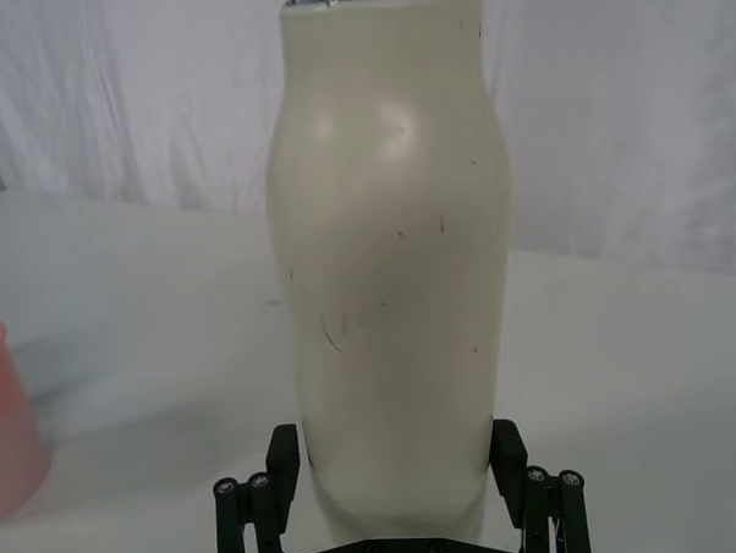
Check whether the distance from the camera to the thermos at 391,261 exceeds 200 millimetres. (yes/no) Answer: No
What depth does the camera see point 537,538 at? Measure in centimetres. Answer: 12.8 centimetres
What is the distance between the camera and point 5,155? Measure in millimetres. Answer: 827 millimetres
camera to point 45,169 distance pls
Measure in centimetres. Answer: 80.3 centimetres
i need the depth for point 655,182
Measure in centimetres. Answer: 44.7 centimetres
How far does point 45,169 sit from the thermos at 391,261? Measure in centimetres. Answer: 89.8 centimetres
